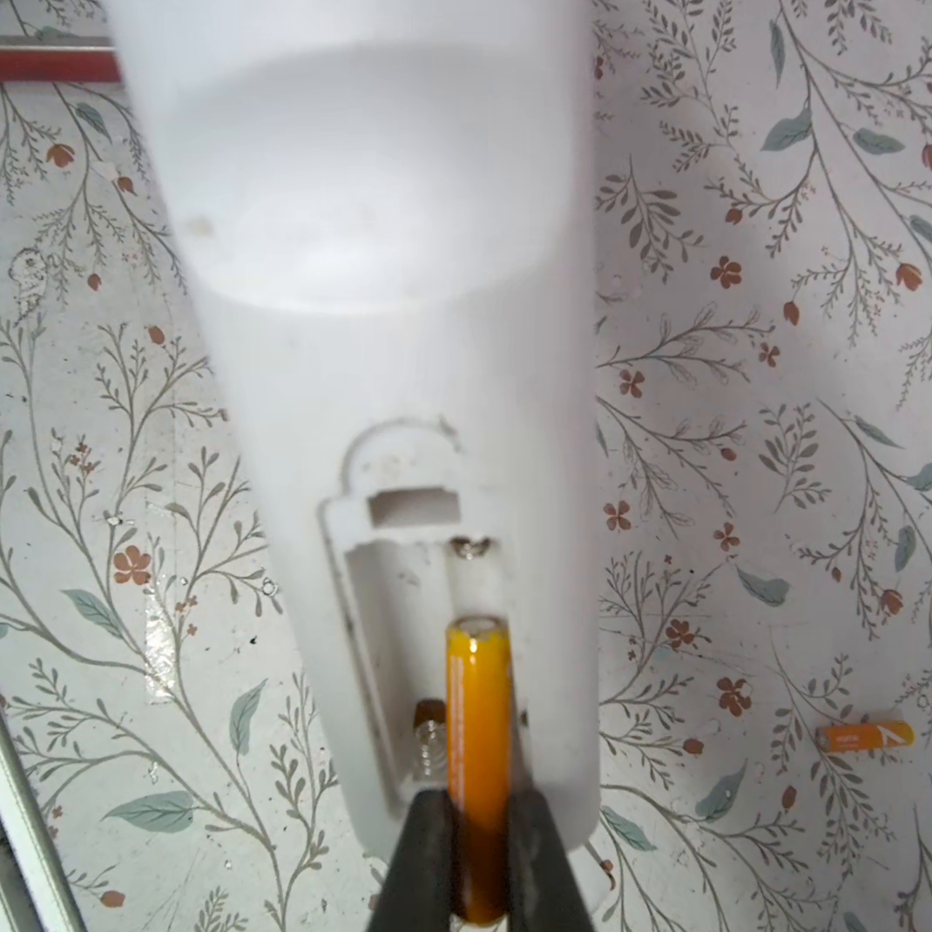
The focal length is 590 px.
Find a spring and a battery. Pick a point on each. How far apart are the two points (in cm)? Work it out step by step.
Spring: at (428, 739), depth ≈ 9.4 cm
Battery: at (477, 753), depth ≈ 8.5 cm
Gap across the image ≈ 0.8 cm
Depth gap = 9.4 − 8.5 = 0.9 cm
Total distance = √(gap across the image² + depth gap²) = √(0.8² + 0.9²) = 1.2 cm
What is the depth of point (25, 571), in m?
0.24
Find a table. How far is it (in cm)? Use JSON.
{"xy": [920, 437], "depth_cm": 30.3}
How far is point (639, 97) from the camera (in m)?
0.32
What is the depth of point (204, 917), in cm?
23.1
